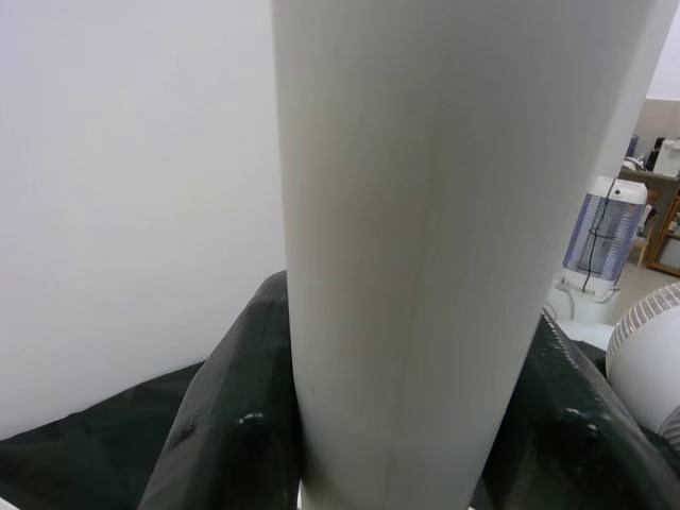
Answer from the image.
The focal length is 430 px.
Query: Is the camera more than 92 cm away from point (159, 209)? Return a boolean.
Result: false
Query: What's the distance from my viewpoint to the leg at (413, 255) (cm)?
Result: Its depth is about 6.0 cm.
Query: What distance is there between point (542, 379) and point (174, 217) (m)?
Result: Close to 0.488 m.
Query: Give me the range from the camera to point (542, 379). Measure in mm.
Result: It's roughly 60 mm from the lens.
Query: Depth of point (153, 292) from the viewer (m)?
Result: The depth is 0.497 m.
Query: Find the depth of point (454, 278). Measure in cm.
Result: That's 6.0 cm.
